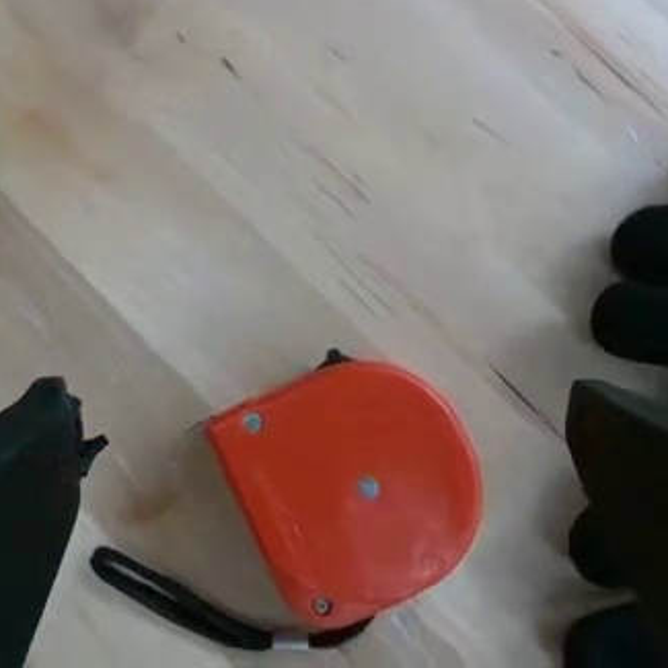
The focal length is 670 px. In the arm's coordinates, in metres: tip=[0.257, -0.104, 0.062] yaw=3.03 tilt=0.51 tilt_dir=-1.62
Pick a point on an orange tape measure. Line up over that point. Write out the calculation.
Orange tape measure: at (350, 488)
Spot straight below the gripper: (324, 409)
Gap right in the picture ≈ 0.006 m
Gap up in the picture ≈ -0.019 m
Picture right, in the arm's axes = (cos(yaw), sin(yaw)) = (cos(3.03), sin(3.03)) = (-0.994, 0.111)
Picture up, in the arm's axes = (-sin(yaw), cos(yaw)) = (-0.111, -0.994)
Move = gap right × picture right + gap up × picture up = 0.006 × (-0.994, 0.111) + (-0.019) × (-0.111, -0.994) = (-0.004, 0.020) m
New position = tip + move = (0.257, -0.104) + (-0.004, 0.020) = (0.253, -0.084) m
Distance to move = √((-0.004)² + 0.020²) = 0.02040 m
Already lined up (within 0.02 m)? 0.02040 ≥ 0.02, so no
